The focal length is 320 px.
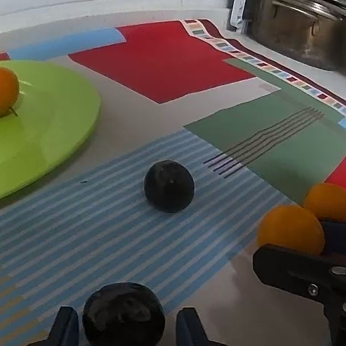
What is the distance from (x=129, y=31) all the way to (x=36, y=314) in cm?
38.8

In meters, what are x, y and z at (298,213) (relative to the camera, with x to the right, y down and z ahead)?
(0.064, 0.018, 0.153)

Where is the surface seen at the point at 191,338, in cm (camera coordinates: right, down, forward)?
(0.7, 5.1, 9.0)

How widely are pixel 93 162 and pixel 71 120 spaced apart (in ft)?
0.12

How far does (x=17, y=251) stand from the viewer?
0.14m

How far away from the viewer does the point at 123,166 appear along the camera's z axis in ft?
0.67

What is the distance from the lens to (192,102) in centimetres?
29.1

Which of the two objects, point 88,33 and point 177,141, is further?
point 88,33

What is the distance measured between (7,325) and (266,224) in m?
0.13

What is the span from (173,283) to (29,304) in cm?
6.6

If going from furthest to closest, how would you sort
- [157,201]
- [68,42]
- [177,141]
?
[68,42] > [177,141] > [157,201]

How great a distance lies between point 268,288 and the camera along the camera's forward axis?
14.9 cm

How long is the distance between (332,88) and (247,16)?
0.758ft

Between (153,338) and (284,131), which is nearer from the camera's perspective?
(153,338)

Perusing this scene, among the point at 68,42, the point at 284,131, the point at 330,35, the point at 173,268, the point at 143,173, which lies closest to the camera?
the point at 173,268

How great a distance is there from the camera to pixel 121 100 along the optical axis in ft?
0.90

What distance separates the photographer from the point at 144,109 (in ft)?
0.87

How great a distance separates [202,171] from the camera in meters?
0.21

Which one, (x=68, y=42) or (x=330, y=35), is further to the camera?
(x=330, y=35)

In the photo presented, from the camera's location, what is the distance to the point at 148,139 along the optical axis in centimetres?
23.1

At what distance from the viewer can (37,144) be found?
0.628 ft

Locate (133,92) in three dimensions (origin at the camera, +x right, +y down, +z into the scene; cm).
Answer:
(-3.4, -7.4, 28.8)

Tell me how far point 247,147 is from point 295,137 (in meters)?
0.07
